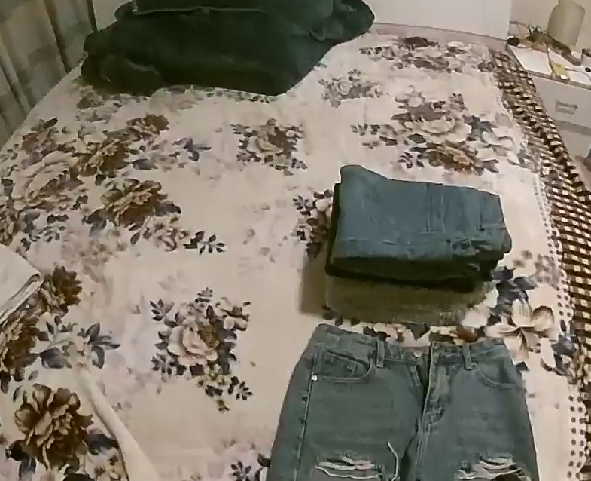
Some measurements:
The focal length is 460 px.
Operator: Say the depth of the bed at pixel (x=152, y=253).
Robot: 0.994 m
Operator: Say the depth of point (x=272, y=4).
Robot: 1.495 m
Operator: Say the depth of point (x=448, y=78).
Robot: 1.500 m
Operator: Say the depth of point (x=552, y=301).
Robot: 0.861 m
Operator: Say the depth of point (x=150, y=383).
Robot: 0.794 m
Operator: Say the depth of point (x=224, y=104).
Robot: 1.383 m
